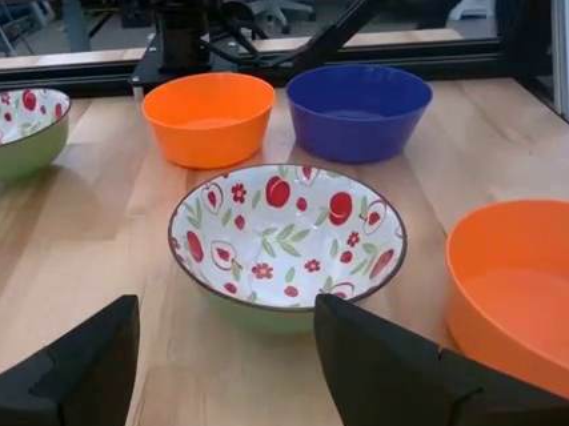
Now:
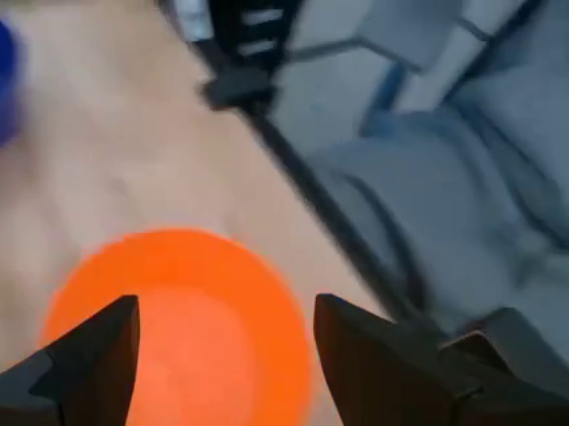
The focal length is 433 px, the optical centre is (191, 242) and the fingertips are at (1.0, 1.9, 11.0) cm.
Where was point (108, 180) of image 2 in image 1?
[481, 194]
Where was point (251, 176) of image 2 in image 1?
out of view
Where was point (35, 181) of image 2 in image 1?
[410, 185]
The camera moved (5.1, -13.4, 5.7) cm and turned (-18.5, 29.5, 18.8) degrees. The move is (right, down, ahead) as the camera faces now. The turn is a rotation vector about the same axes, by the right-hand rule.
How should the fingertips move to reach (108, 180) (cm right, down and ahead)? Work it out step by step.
In image 1: (481, 194)
Lens distortion: small
Corrected for the turn = (481, 194) rotated by (18.5, -29.5, -18.8) degrees = (191, 9)
Parallax in y = 9 - 180 = -171 px
Pixels from centre = 9 - 242 = -233 px
Depth = (focal length * move down - pixels from centre * move ahead) / parallax = (433 * (-13.4) - (-233) * 5.7) / (-171) = (-5802.2 - (-1328.1)) / (-171) = -4474.1 / (-171) = 26.2 cm
Right of the camera = (x - centre x) * depth / focal length = (108 - 191) * 26.2 / 433 = -5.0 cm
Down from the camera = (y - centre y) * depth / focal length = (180 - 242) * 26.2 / 433 = -3.8 cm
Offset = (right, down, depth) - fingertips = (-5.0, -3.8, 26.2) - (1.0, 1.9, 11.0) = (-6.0, -5.7, 15.2) cm
If I closed now, would that point be between the fingertips? no
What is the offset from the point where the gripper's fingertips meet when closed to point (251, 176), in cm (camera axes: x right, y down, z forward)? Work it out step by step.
In image 1: out of view, so can't triangulate
Depth: about 27.7 cm
Right of the camera = (x - centre x) * depth / focal length = (251 - 191) * 27.7 / 433 = 3.8 cm
Down from the camera = (y - centre y) * depth / focal length = (176 - 242) * 27.7 / 433 = -4.2 cm
Offset = (right, down, depth) - fingertips = (3.8, -4.2, 27.7) - (1.0, 1.9, 11.0) = (2.8, -6.1, 16.7) cm
If I closed now, would that point be between the fingertips? no
